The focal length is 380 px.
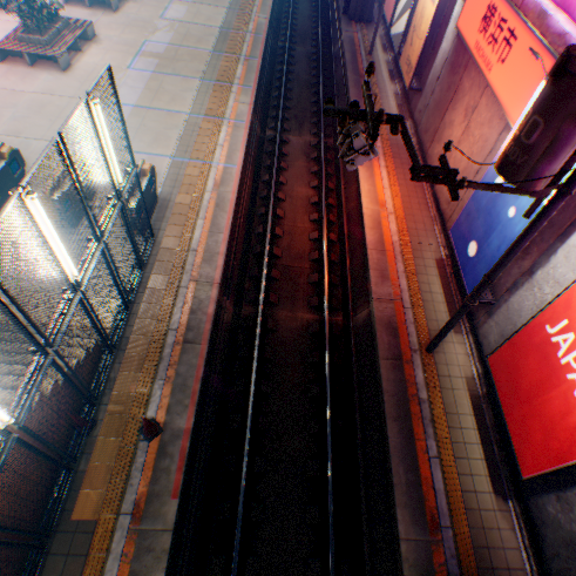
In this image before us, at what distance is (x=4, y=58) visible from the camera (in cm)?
1651

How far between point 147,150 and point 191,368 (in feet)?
29.4

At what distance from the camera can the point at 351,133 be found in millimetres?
5252

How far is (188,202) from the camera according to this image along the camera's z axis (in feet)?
41.5

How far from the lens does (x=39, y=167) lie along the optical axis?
564cm

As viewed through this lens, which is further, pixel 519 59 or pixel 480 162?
pixel 480 162

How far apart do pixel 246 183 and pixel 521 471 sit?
12472 mm

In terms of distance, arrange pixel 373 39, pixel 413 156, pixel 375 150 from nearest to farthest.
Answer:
pixel 375 150, pixel 413 156, pixel 373 39

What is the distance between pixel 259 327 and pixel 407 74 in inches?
524

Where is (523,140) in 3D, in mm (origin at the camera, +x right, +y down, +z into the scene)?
(3235, -2016, 5102)

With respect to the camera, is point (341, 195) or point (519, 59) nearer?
point (519, 59)

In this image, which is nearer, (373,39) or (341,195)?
(341,195)

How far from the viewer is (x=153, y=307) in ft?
33.0

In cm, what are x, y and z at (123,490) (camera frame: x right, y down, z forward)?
(-325, 404, 745)

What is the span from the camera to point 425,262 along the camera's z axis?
12153 mm

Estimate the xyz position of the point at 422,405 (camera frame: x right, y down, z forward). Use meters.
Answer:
(3.36, 2.93, 9.16)

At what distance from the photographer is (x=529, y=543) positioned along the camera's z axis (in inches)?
291

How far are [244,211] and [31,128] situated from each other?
8.23 metres

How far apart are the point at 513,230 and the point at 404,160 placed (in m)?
8.46

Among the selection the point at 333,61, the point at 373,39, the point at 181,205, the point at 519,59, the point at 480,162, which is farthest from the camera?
the point at 333,61

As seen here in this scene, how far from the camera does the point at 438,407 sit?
9144 millimetres

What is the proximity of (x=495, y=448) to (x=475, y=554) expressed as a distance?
92.7 inches

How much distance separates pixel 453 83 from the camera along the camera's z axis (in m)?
13.4
